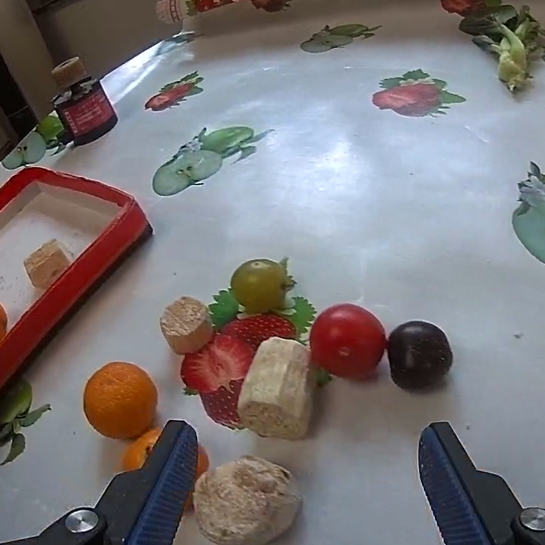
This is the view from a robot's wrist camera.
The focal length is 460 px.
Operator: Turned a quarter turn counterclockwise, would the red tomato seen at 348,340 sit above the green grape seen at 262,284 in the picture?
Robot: yes
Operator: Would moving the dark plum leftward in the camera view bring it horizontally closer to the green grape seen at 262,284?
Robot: yes
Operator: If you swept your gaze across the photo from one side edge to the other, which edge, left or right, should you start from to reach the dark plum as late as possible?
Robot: left
